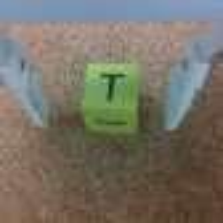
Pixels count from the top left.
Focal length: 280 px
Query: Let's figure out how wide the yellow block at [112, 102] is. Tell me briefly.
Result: The yellow block at [112, 102] is roughly 32 millimeters across.
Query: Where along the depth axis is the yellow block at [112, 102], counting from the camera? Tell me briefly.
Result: The camera is separated from the yellow block at [112, 102] by 166 millimeters.
